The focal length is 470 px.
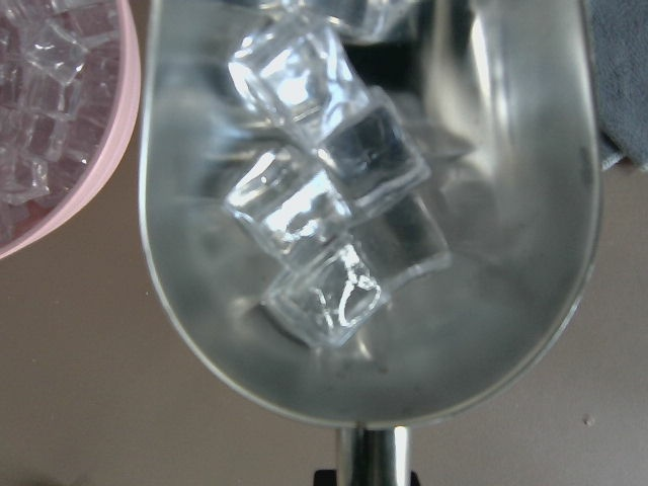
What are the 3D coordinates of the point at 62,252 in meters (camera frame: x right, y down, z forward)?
(-0.163, 0.007, 0.290)

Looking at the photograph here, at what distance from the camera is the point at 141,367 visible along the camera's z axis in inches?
11.65

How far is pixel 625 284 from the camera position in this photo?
310 mm

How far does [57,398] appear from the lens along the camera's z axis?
0.964 feet

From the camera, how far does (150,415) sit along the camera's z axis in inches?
11.72

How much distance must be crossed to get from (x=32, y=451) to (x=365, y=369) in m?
0.257

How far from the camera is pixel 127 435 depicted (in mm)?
297

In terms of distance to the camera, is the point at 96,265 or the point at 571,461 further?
the point at 571,461

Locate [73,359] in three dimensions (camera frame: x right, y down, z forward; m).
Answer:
(-0.158, 0.074, 0.293)

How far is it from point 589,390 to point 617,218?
11.6 centimetres

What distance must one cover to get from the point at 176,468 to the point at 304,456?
0.082m

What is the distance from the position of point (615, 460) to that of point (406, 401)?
269 millimetres

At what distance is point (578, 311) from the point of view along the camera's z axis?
12.17 inches

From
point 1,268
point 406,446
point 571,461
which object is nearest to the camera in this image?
point 406,446

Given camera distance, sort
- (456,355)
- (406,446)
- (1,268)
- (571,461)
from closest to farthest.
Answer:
(406,446), (456,355), (1,268), (571,461)

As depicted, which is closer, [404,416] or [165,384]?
[404,416]

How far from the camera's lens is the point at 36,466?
0.295 meters

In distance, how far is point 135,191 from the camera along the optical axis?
29.1cm

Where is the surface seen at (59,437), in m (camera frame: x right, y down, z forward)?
(-0.168, 0.124, 0.295)

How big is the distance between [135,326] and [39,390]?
72 millimetres

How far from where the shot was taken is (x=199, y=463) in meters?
0.301

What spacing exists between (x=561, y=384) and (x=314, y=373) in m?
0.226

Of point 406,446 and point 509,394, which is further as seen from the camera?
point 509,394
